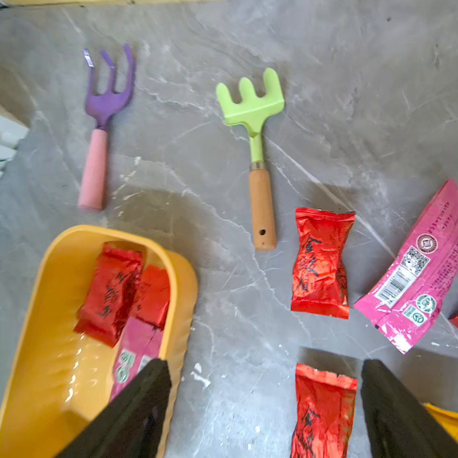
Which way should a wrist camera swing, right or left, to re-center its view from the red sachet located at (320, 279) to the pink sachet located at (447, 244)? Format: JSON
Answer: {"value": "right"}
Suppose the image is mirrored across its horizontal midline. Is the red tea bag located at (102, 314) then right or left of centre? Format: JSON
Answer: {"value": "left"}
If the left and right halves of the photo were swapped, would the red tea bag located at (102, 314) end up in the left half? Format: JSON
Answer: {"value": "no"}
If the image were mirrored left-to-right, which side would the red sachet located at (320, 279) be on relative to the pink sachet located at (447, 244), left or right? Format: JSON
Answer: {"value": "right"}
